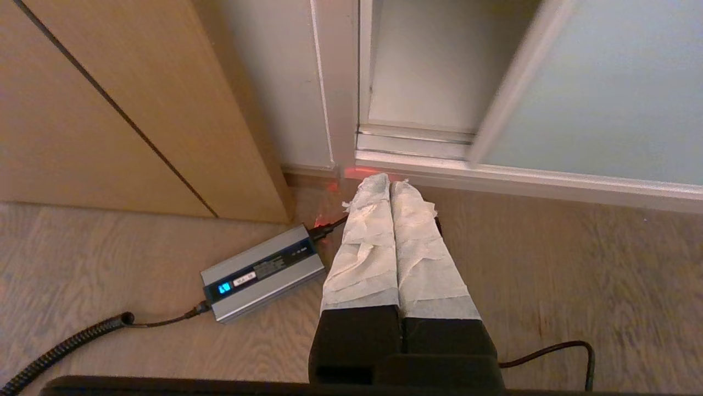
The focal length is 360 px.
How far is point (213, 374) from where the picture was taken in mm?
668

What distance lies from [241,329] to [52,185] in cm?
44.2

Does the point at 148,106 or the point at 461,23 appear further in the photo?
the point at 461,23

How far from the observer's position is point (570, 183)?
29.81 inches

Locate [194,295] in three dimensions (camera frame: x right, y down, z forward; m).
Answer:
(-0.318, 0.193, 0.722)

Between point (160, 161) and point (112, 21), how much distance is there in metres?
0.261

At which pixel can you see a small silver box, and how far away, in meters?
(262, 272), 0.683 meters

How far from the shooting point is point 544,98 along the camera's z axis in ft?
1.880

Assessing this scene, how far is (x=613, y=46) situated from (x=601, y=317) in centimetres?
50.3

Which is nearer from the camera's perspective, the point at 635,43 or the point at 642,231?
the point at 635,43

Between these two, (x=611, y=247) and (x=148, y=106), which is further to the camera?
(x=611, y=247)

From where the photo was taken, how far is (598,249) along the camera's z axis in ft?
2.445

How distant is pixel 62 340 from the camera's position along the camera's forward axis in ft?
2.264

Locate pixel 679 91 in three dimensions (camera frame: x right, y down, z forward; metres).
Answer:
(0.499, -0.164, 0.534)

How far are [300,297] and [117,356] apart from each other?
365 mm

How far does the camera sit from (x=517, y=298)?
2.305 ft

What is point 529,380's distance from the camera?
0.639 meters

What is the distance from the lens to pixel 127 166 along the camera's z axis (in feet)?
1.871
